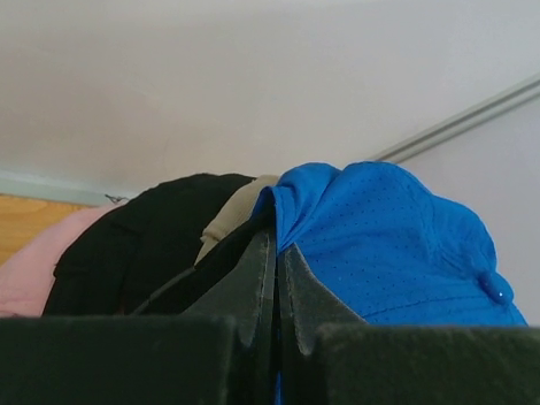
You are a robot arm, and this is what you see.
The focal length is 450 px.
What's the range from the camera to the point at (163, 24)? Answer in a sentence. Measured from the camera, the point at (163, 24) is 42.9 centimeters away.
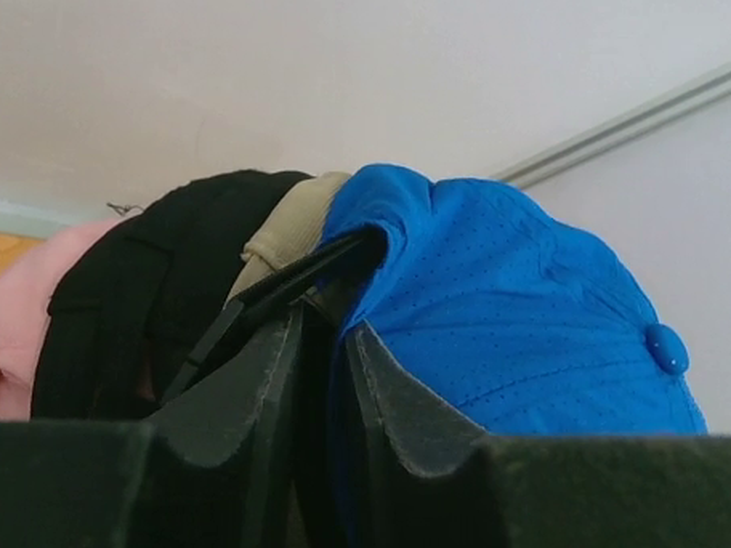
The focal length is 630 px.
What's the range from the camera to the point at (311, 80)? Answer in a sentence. Measured from the camera, the point at (311, 80) is 54.8 centimeters away.
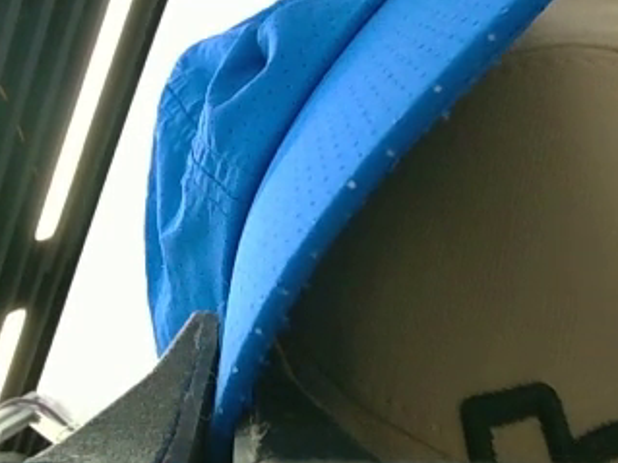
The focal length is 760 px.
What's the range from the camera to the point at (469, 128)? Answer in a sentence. Measured from the camera, the point at (469, 128) is 15.1 centimeters away.
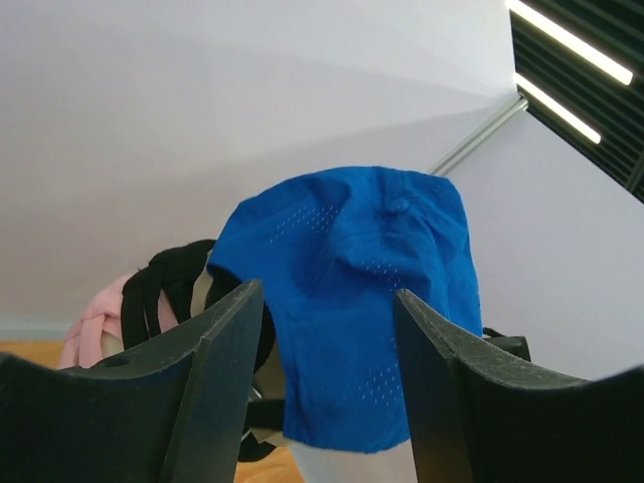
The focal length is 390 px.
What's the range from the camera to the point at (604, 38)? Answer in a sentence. Measured from the camera, the point at (604, 38) is 236.5 centimeters away.
